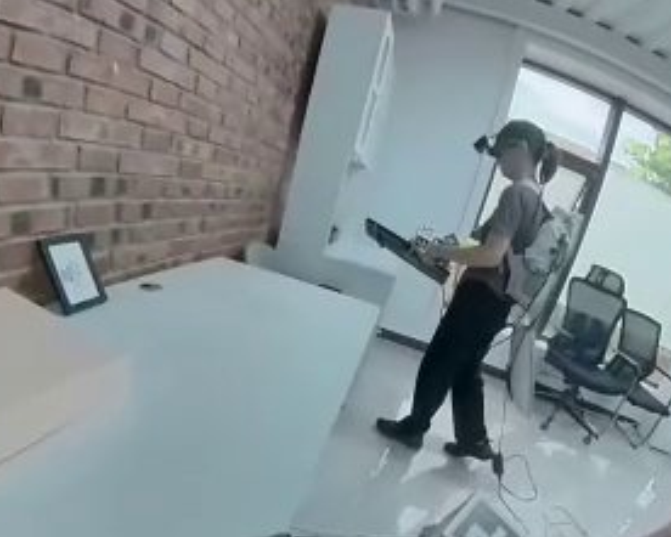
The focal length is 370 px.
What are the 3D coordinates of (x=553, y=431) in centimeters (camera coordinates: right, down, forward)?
(168.1, 113.4, 241.4)

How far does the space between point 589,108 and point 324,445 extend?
3.679m

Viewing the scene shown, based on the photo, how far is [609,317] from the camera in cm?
260.4

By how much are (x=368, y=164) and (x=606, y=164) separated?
2191 millimetres

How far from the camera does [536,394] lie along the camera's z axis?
2875 millimetres

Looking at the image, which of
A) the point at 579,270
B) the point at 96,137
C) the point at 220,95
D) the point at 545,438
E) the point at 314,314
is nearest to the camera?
the point at 96,137

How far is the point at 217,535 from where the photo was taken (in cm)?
26.8

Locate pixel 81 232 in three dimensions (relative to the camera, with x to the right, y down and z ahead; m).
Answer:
(-0.528, -0.101, 0.681)

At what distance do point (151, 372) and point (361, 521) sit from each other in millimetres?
1139

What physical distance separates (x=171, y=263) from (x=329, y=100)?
108.3 cm

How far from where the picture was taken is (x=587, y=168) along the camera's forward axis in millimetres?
2982

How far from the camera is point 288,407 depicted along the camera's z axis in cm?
52.0

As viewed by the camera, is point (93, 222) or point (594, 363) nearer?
point (93, 222)

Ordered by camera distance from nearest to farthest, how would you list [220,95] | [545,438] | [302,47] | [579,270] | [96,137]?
1. [96,137]
2. [220,95]
3. [302,47]
4. [545,438]
5. [579,270]

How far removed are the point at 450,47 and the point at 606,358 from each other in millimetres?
2722

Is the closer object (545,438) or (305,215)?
(305,215)

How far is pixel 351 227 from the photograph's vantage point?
9.478 feet

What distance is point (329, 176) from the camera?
1.746 metres

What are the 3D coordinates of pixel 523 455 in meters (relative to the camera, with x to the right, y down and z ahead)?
(1.212, 1.096, 1.984)

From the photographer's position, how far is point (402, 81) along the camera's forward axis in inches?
111.78

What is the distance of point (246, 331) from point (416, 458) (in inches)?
54.37

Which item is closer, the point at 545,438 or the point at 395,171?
the point at 545,438

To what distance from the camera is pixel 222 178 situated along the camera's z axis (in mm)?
1257
